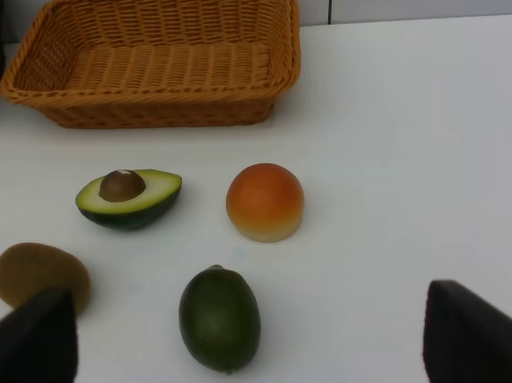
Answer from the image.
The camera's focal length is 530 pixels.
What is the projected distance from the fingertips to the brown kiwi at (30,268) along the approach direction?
Estimated 24.6 centimeters.
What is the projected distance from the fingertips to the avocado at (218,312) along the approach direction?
Estimated 19.2 centimeters.
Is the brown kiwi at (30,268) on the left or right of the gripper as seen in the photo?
Hmm, left.
